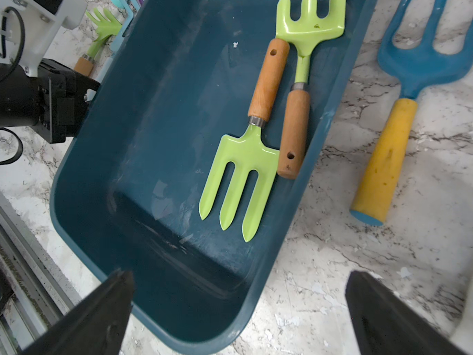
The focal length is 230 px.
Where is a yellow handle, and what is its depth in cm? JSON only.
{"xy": [372, 199], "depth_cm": 17.7}
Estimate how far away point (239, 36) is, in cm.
28.8
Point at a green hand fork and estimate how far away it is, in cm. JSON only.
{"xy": [244, 151], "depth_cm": 22.9}
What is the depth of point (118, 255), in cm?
21.9
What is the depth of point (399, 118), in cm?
18.9
